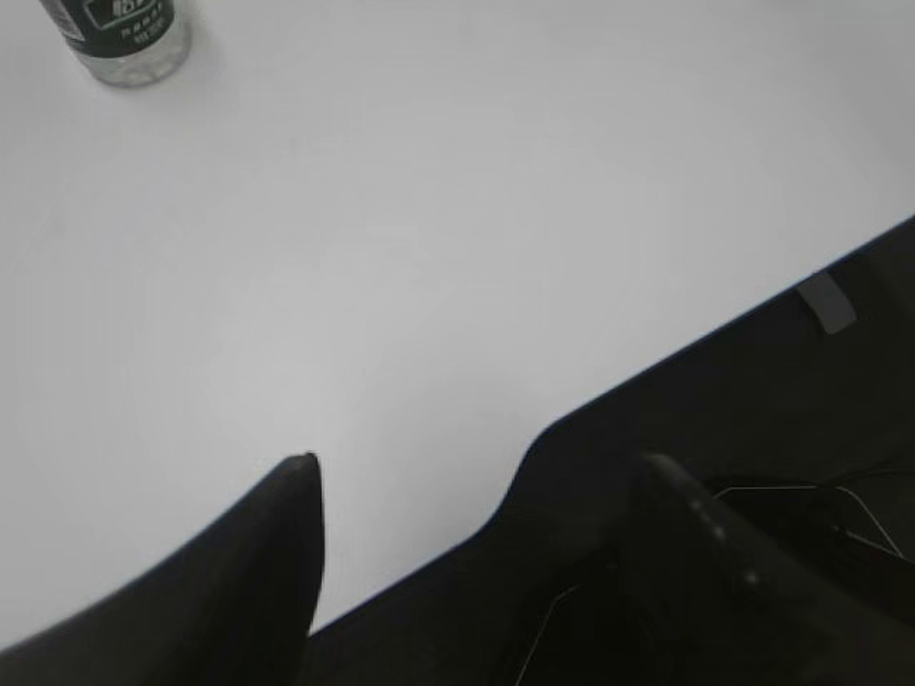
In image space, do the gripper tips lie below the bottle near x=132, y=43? Yes
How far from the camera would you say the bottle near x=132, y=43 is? Roughly 0.357 metres
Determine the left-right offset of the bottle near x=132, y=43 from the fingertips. 0.168 metres to the left
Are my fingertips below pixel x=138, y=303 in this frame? Yes
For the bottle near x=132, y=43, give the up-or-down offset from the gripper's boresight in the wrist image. 0.077 metres up
